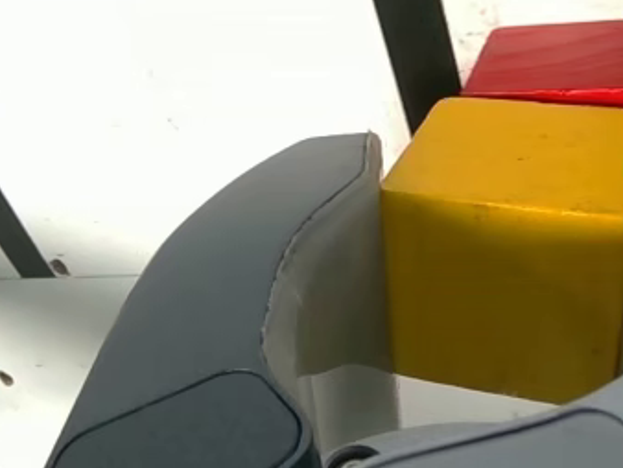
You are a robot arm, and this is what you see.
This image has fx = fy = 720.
Can you tell how far the point at (4, 161) is from the camera?
a) 7.3 centimetres
b) 27.7 centimetres
c) 11.4 centimetres
d) 17.8 centimetres
Answer: b
When you look at this picture and think about how far things are from the camera, which would you say is nearer, the point at (207, 161) or the point at (48, 338)?
a) the point at (48, 338)
b) the point at (207, 161)
Answer: b
I want to know how far the point at (531, 13) is from the camera.
a) 9.8 centimetres
b) 17.0 centimetres
Answer: b
Compute the norm of the vector from the point at (531, 13) to the point at (207, 161).
a) 6.7 centimetres
b) 3.9 centimetres
c) 11.5 centimetres
Answer: c
In this picture, how far from the camera is the point at (408, 323)?
a) 12.0 centimetres
b) 3.9 centimetres
c) 6.8 centimetres
Answer: a
Please determine how far apart the point at (4, 161) and the point at (48, 338) are.
a) 14.3 centimetres
b) 4.3 centimetres
c) 6.4 centimetres
d) 9.6 centimetres
Answer: d
Report the depth value at the point at (561, 319).
a) 10.8 centimetres
b) 43.9 centimetres
c) 5.3 centimetres
d) 21.8 centimetres
Answer: a
